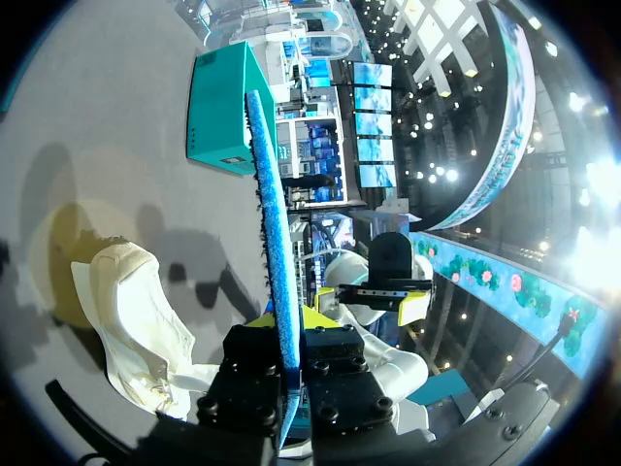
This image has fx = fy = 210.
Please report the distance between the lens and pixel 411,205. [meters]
5.60
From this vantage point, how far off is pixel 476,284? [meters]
2.91
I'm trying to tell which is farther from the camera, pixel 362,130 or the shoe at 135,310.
pixel 362,130
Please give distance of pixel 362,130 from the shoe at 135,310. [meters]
6.84
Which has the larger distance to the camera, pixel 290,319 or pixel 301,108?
pixel 301,108
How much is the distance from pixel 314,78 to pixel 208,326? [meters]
7.22
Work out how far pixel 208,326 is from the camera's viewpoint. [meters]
0.41
